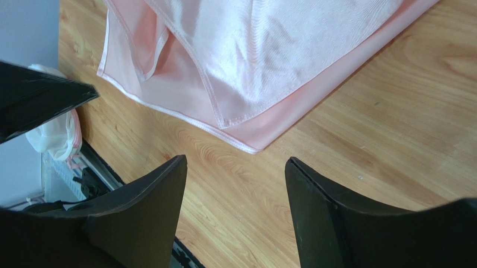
Quick check: fingertips to the cloth near column 232, row 64, along the approach axis, how far (centimeters)? Leave out the unit.
13.9
